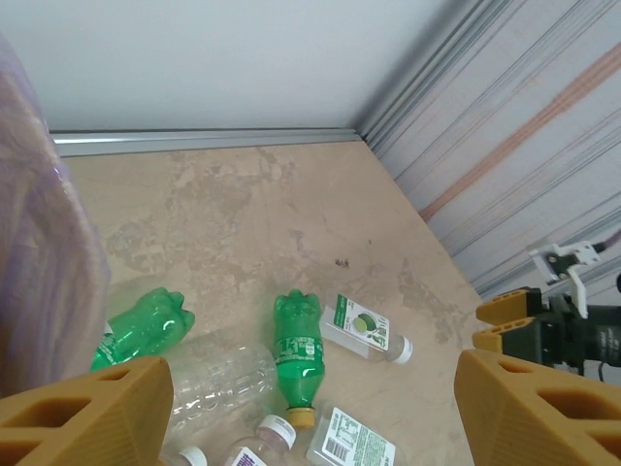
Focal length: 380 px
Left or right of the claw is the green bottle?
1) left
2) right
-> 1
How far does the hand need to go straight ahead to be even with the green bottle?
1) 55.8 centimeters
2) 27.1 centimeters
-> 2
